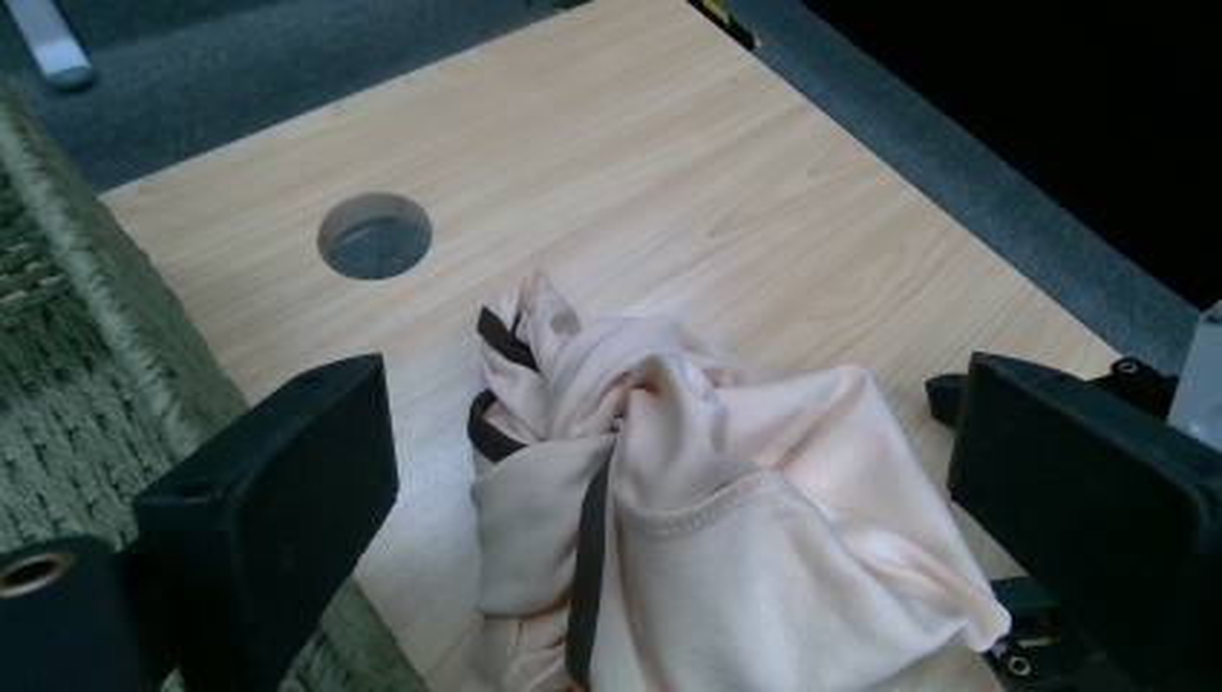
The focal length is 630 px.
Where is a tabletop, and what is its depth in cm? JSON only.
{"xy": [376, 234], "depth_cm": 29.7}
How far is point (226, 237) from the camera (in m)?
0.271
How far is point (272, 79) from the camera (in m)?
1.158
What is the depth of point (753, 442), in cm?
21.3
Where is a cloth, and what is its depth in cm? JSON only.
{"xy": [678, 506], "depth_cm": 14.5}
